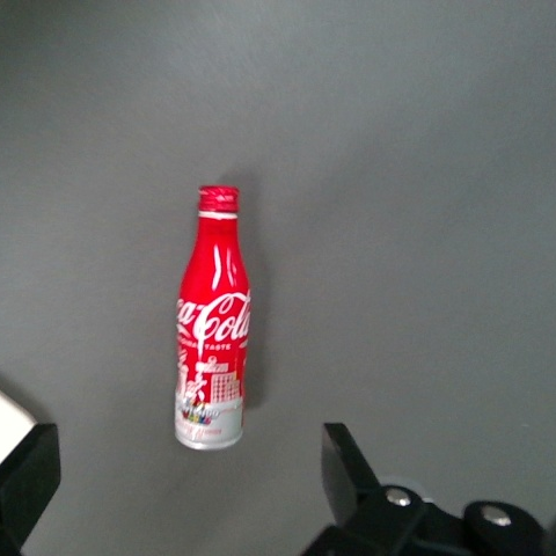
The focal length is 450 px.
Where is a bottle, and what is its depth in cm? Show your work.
Position in the image: (214, 289)
Edges: (210, 449), (216, 186)
Span in pixels = √((216 - 210)² + (449 - 186)²) = 263 px
Physical span ≈ 18.2 cm
Depth = focal length × physical span / span in pixels = 450 × 18.2 / 263 = 31.1 cm
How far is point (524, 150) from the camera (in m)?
0.34
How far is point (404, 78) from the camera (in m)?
0.33
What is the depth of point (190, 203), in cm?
34.3
